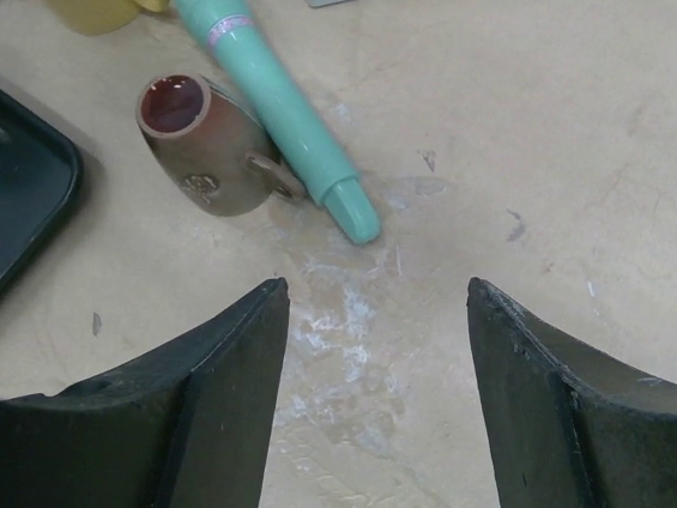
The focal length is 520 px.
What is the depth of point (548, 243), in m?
0.315
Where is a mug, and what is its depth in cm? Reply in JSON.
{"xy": [210, 143], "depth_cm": 27.7}
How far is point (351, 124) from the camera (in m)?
0.354
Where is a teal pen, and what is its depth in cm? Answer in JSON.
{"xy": [210, 1], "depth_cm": 34.5}
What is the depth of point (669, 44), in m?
0.349
